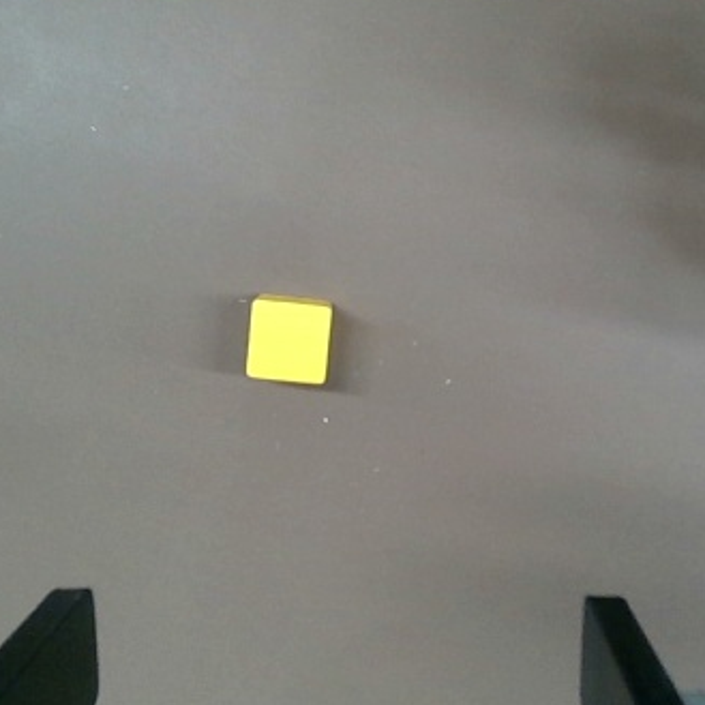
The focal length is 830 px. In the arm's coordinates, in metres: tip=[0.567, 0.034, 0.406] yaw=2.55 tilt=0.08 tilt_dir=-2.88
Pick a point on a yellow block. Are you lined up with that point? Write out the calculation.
Yellow block: at (290, 326)
Spot straight below the gripper: (350, 366)
Offset right in the image ≈ -0.036 m
Offset up in the image ≈ 0.031 m
Image right, in the arm's axes = (cos(yaw), sin(yaw)) = (cos(2.55), sin(2.55)) = (-0.830, 0.558)
Image up, in the arm's axes = (-sin(yaw), cos(yaw)) = (-0.558, -0.830)
Move = offset right × image right + offset up × image up = -0.036 × (-0.830, 0.558) + 0.031 × (-0.558, -0.830) = (0.013, -0.046) m
Target = tip + move = (0.567, 0.034) + (0.013, -0.046) = (0.580, -0.012) m
Length of the move = √(0.013² + (-0.046)²) = 0.048 m
Lined up (within 0.02 m)? 0.048 ≥ 0.02, so no
